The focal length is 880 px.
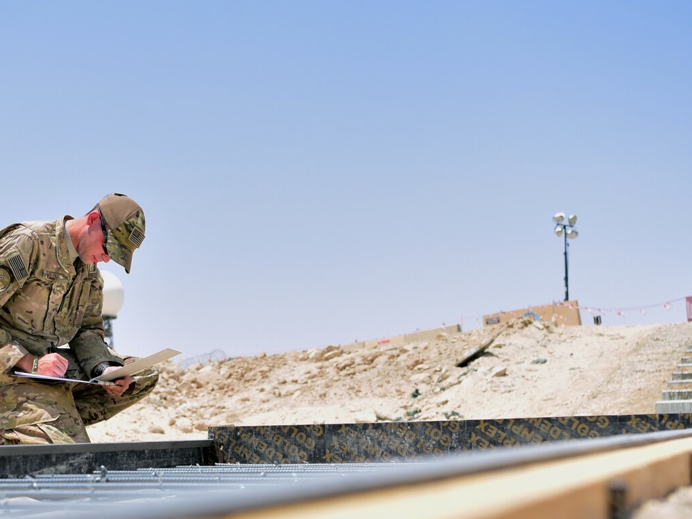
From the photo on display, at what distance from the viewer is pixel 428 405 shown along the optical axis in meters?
15.1

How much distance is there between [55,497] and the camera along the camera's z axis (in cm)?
297

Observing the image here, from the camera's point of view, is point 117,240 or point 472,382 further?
point 472,382

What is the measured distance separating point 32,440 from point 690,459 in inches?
160

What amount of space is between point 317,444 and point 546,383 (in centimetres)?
1087

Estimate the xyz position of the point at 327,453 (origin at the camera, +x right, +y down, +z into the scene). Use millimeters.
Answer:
(-110, 1128, 5073)

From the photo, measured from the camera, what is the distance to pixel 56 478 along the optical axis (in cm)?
370

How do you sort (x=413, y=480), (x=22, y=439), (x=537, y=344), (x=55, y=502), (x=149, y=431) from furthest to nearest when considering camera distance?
(x=537, y=344) > (x=149, y=431) > (x=22, y=439) > (x=55, y=502) > (x=413, y=480)

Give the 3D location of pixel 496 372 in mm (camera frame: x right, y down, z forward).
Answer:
(2683, 2041, 16137)

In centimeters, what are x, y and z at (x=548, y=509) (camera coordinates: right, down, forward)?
(28, 35, 125)

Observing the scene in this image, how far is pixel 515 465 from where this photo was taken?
1468 mm

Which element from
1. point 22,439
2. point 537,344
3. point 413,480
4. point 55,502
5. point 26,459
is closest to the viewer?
point 413,480

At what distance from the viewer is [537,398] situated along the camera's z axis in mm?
14489

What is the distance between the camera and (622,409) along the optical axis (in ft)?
42.2

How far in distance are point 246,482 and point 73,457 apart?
49.7 inches

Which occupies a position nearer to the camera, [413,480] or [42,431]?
[413,480]

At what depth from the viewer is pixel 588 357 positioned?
16842 millimetres

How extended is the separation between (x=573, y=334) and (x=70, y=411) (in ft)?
48.2

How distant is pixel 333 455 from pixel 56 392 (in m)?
2.02

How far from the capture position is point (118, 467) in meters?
4.45

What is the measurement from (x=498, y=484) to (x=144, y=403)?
17.5 m

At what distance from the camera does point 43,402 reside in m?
5.57

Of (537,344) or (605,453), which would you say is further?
(537,344)
